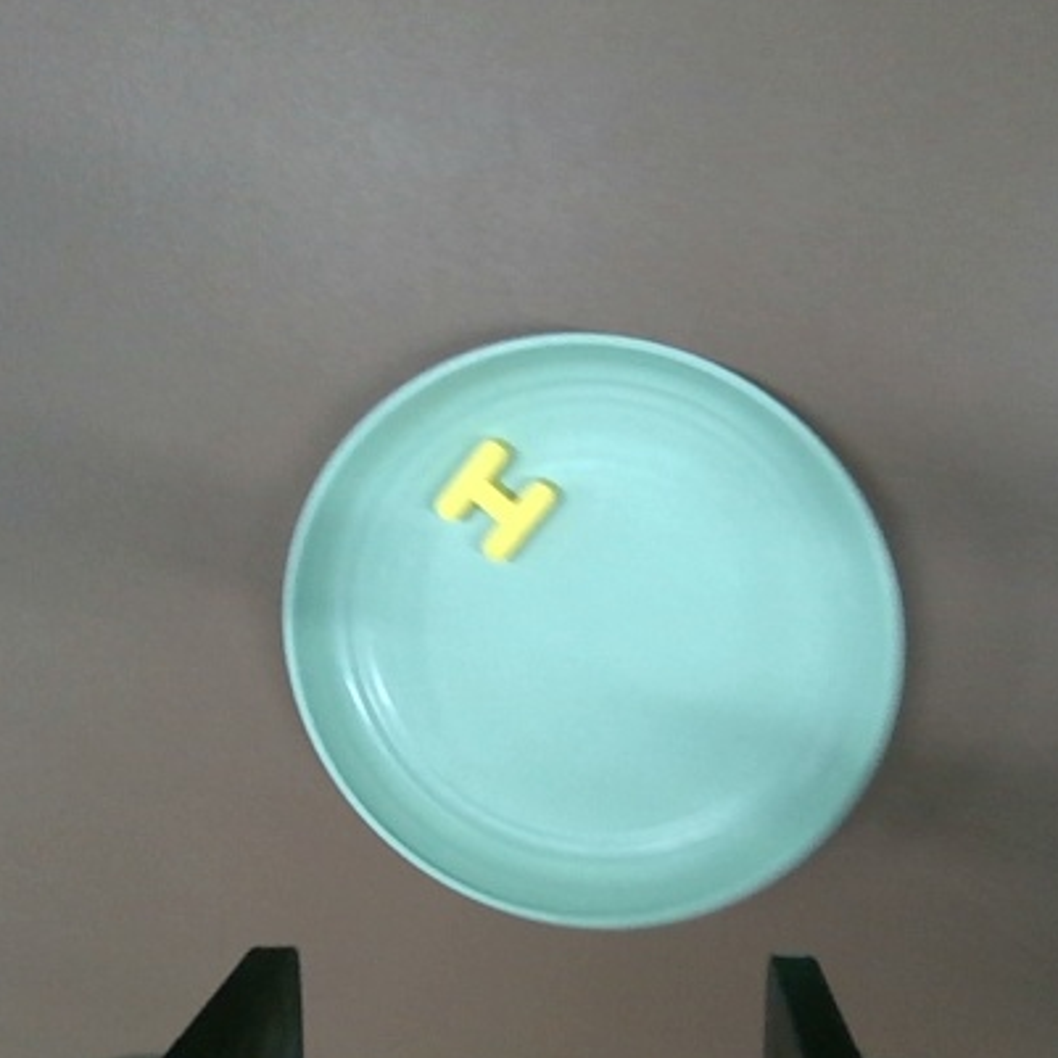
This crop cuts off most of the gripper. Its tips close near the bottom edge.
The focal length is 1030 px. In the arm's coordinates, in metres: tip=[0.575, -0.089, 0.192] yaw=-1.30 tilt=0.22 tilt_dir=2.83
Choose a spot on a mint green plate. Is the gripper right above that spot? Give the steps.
Mint green plate: pixel (616, 724)
Going straight down, the gripper lands at: (634, 665)
Gap right in the picture ≈ -0.006 m
Gap up in the picture ≈ -0.021 m
Picture right, in the arm's axes = (cos(yaw), sin(yaw)) = (cos(-1.30), sin(-1.30)) = (0.267, -0.964)
Picture up, in the arm's axes = (-sin(yaw), cos(yaw)) = (0.964, 0.267)
Move = gap right × picture right + gap up × picture up = -0.006 × (0.267, -0.964) + (-0.021) × (0.964, 0.267) = (-0.022, 0.000) m
Goal = tip + move = (0.575, -0.089) + (-0.022, 0.000) = (0.553, -0.089) m
Length of the move = √((-0.022)² + 0.000²) = 0.022 m
Lined up (within 0.02 m)? 0.022 ≥ 0.02, so no
